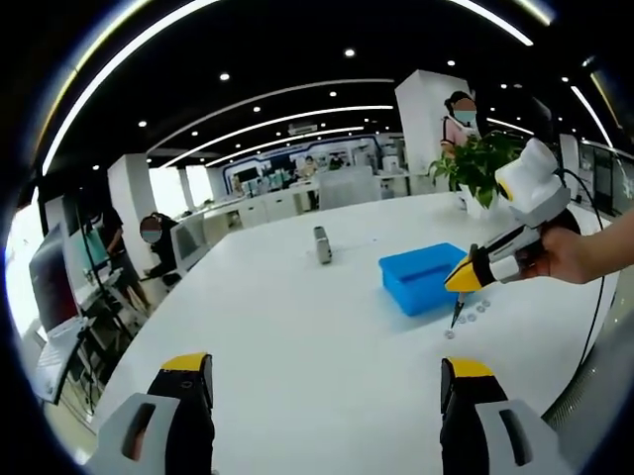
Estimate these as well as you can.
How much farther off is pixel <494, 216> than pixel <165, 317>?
21.4 cm
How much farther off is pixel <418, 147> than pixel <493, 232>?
250.9 cm
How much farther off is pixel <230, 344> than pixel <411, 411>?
14.4 cm
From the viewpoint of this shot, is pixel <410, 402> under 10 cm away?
nope
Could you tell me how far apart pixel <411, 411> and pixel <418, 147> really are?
381.6 cm
